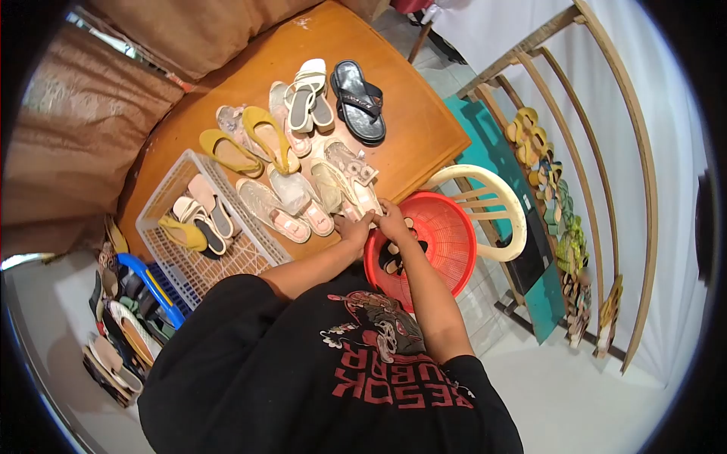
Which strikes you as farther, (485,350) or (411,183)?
(485,350)

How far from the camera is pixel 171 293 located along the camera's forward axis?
530 millimetres

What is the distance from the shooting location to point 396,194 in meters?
0.68

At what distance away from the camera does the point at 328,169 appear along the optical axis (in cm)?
59.0

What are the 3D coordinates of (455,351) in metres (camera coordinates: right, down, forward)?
(0.162, 0.204, 0.322)

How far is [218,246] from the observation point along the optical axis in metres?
0.58

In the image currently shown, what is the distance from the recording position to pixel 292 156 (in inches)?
23.60

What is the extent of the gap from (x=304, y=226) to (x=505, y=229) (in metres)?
0.82

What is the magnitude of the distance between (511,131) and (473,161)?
0.23 m

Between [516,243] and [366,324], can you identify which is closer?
[366,324]

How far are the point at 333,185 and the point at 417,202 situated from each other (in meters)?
0.52

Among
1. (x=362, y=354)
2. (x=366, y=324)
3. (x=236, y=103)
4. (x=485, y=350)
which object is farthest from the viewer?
(x=485, y=350)

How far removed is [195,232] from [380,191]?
1.849ft

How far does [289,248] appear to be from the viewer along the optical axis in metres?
0.68

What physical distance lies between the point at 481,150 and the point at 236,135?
0.90 meters

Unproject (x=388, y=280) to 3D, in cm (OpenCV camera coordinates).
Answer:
(13.1, 21.8, 94.7)

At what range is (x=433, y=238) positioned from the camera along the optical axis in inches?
41.01

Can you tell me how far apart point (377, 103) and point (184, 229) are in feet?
2.20

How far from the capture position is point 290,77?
2.055 ft

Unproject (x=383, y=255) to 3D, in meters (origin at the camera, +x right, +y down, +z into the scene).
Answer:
(0.115, 0.116, 0.991)

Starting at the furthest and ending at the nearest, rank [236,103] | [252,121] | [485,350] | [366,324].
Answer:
1. [485,350]
2. [236,103]
3. [252,121]
4. [366,324]

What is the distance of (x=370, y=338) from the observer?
26.9 centimetres

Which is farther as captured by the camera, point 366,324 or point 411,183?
point 411,183
